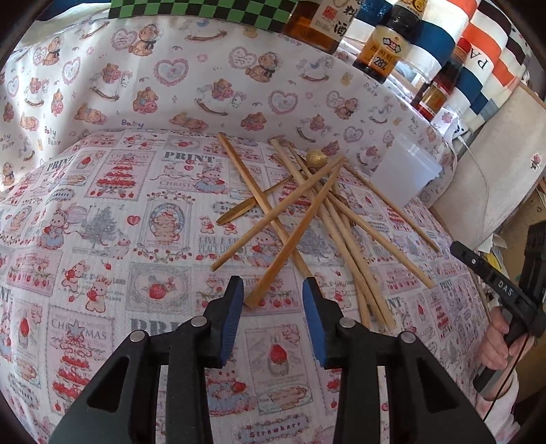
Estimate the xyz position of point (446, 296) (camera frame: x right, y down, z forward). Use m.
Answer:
(0.255, 0.100, 0.215)

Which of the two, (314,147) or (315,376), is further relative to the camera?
(314,147)

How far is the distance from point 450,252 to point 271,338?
383 mm

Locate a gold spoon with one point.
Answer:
[315, 158]

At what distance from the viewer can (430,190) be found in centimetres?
45.4

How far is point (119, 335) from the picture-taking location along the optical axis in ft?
0.275

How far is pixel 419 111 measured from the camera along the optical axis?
312 mm

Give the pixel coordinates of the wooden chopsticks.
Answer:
[307,218]

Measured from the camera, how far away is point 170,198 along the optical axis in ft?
0.517

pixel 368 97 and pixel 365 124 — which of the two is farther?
pixel 365 124

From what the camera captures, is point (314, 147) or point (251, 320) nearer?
point (251, 320)

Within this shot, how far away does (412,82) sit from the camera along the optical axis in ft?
1.232

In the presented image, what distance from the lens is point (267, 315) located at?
12.8cm

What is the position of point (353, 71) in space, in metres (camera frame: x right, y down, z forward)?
(0.105, -0.200, 0.198)

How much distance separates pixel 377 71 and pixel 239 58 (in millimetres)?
218

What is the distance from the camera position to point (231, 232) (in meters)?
0.159

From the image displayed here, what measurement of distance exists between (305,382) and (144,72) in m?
0.303

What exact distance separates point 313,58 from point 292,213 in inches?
7.19

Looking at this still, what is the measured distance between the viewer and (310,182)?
0.216 metres
